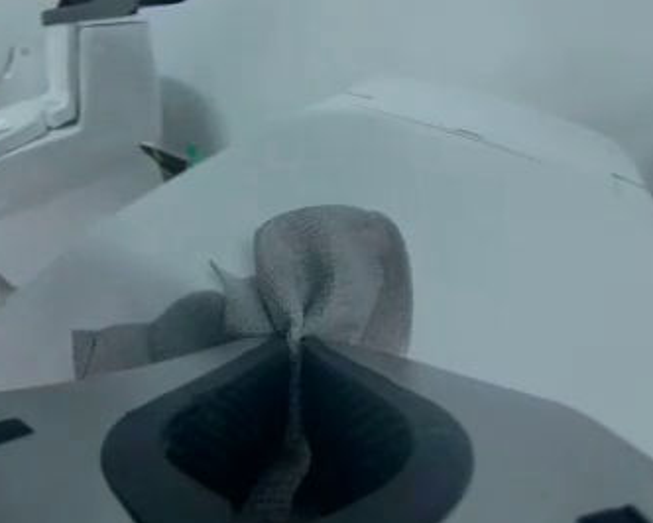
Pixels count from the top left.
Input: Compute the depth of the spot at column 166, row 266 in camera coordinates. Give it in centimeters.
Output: Maybe 15.6 cm.
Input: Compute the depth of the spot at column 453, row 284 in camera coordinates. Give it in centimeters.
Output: Maybe 16.7 cm.
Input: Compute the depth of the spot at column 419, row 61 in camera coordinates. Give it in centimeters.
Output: Maybe 49.4 cm.
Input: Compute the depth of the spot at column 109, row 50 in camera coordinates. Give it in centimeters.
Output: Maybe 45.7 cm.
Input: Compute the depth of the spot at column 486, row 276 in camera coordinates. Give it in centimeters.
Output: Maybe 17.1 cm.
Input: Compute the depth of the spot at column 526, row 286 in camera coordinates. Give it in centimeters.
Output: Maybe 16.7 cm.
